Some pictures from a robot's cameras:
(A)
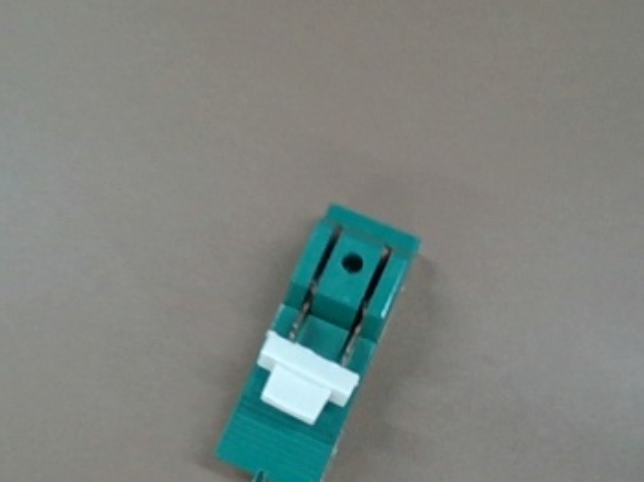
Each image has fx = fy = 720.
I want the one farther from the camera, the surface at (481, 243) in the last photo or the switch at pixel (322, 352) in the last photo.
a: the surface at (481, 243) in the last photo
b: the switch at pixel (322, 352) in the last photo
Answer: a: the surface at (481, 243) in the last photo
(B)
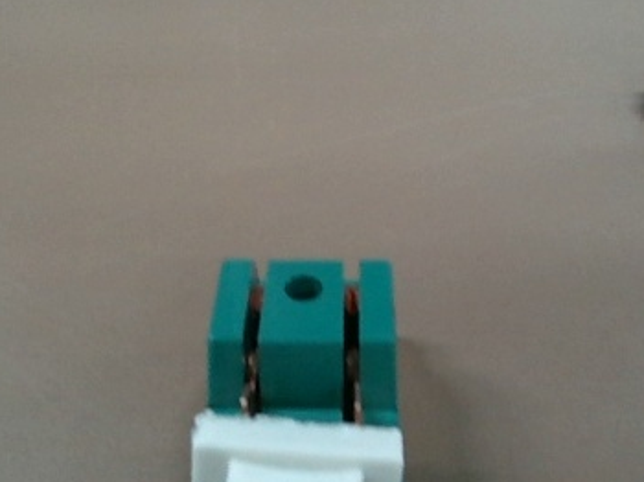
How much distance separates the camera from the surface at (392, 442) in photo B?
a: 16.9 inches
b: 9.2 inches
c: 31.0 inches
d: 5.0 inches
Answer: d: 5.0 inches
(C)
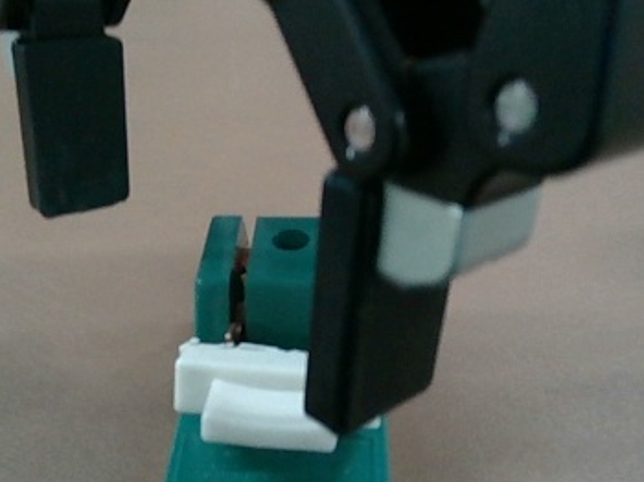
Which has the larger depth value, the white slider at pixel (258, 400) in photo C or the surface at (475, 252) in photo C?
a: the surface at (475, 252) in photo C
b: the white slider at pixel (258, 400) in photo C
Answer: b: the white slider at pixel (258, 400) in photo C
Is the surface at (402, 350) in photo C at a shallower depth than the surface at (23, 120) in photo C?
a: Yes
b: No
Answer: a: Yes
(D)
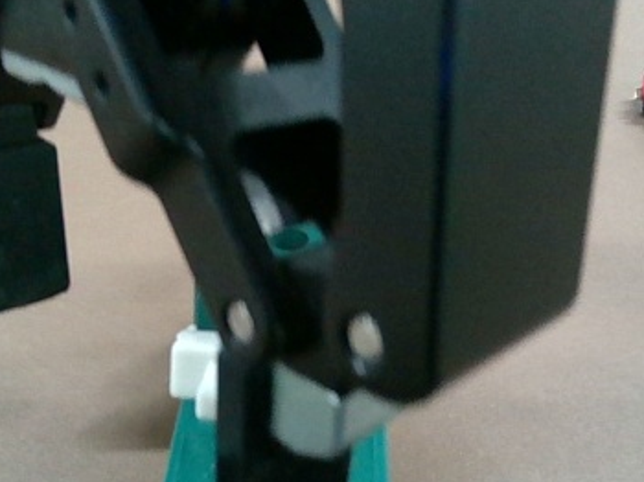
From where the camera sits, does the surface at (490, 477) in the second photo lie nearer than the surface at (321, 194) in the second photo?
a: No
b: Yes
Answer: b: Yes
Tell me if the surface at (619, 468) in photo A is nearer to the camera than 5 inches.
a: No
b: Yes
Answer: a: No
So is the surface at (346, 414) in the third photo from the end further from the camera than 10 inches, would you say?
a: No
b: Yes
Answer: a: No
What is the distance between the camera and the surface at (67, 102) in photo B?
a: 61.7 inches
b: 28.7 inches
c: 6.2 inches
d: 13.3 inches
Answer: d: 13.3 inches
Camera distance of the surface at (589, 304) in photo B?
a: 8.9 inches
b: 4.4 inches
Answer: a: 8.9 inches
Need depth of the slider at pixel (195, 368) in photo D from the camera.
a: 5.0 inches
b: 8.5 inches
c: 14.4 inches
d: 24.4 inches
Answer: a: 5.0 inches
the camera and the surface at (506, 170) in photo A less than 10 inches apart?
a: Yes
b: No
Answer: b: No
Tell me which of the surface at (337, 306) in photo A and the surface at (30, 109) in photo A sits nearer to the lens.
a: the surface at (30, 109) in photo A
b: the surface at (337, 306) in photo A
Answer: b: the surface at (337, 306) in photo A
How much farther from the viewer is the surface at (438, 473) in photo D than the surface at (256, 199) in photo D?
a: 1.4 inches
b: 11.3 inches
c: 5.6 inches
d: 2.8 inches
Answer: d: 2.8 inches
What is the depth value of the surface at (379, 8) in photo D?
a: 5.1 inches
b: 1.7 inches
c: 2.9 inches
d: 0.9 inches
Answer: c: 2.9 inches
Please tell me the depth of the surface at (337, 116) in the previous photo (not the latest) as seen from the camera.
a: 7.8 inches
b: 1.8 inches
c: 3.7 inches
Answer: c: 3.7 inches
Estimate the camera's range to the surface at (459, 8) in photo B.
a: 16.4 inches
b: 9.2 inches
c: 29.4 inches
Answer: a: 16.4 inches
